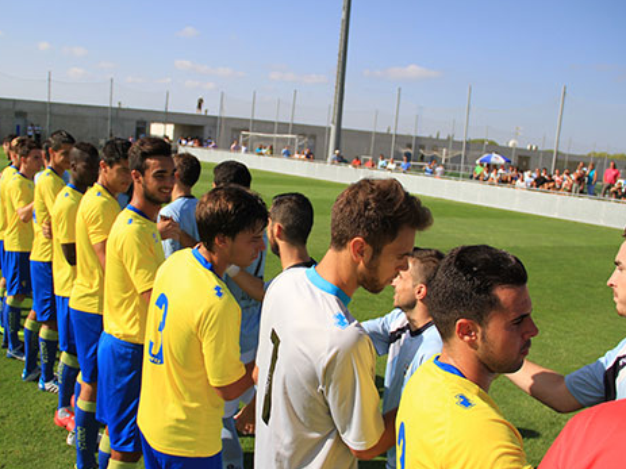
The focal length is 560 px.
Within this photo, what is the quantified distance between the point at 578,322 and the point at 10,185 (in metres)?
7.87

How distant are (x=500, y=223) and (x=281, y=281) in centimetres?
1779

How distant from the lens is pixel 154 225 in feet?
11.3

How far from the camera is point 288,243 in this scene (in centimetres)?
311

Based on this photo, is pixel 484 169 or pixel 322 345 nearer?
pixel 322 345

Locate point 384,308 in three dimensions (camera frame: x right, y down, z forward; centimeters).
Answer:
(104, 109, 834)

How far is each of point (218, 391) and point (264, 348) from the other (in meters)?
0.41

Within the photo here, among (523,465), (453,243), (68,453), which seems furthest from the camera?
(453,243)

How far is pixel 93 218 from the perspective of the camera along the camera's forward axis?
12.8ft

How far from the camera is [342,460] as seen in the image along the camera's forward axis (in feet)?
6.54

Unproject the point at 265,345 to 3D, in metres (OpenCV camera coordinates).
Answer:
(-0.18, 0.43, 2.18)

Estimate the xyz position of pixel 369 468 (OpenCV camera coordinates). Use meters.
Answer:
(0.43, 1.77, 4.27)

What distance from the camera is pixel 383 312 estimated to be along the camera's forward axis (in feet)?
26.6

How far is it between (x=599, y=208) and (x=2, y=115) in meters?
46.2

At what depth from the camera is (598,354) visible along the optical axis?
23.0 ft

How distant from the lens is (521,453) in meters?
1.53

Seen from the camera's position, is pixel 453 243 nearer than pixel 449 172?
Yes

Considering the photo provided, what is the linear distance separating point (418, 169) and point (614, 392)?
41553mm

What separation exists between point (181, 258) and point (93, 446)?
2.00 m

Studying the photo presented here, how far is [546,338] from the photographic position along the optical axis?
24.9 ft

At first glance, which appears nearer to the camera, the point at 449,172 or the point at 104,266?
the point at 104,266

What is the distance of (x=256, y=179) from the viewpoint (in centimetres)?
2894

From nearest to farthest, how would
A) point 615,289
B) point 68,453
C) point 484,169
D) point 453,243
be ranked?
point 615,289
point 68,453
point 453,243
point 484,169
